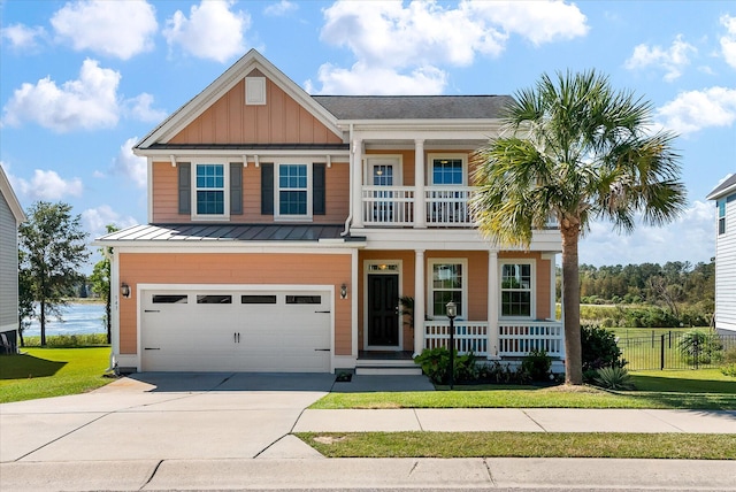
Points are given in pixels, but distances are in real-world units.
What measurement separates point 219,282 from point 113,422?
611 cm

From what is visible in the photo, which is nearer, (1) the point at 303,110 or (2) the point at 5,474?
(2) the point at 5,474

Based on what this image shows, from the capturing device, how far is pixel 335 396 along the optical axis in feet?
34.6

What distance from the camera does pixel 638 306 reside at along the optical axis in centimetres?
4225

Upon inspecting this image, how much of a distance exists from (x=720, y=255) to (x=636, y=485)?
21.1 metres

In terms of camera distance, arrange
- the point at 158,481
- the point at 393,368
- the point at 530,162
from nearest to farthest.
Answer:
the point at 158,481 < the point at 530,162 < the point at 393,368

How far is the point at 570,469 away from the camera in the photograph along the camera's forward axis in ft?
20.1

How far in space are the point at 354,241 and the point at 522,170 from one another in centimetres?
466

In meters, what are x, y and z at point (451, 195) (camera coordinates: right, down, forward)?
(2.31, -1.39, 15.55)

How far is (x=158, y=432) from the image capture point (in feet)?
25.0

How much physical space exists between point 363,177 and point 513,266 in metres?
4.96

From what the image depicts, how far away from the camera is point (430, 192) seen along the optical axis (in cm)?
1476

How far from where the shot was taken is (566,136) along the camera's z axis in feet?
36.6

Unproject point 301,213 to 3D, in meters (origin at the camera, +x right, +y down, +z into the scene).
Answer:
(-1.93, -0.95, 16.33)

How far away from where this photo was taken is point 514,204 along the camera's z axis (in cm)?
1100

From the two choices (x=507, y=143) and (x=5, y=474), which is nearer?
(x=5, y=474)

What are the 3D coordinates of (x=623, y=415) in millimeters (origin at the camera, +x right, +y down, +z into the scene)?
(3868, 2564, 8477)

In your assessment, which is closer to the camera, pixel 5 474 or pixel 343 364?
pixel 5 474

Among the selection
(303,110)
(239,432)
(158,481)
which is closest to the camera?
(158,481)

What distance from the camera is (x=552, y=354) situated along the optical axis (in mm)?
14289

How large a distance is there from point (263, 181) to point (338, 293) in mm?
4422

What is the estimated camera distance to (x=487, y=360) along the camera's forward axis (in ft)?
45.9

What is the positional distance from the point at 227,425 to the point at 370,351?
7.79 metres
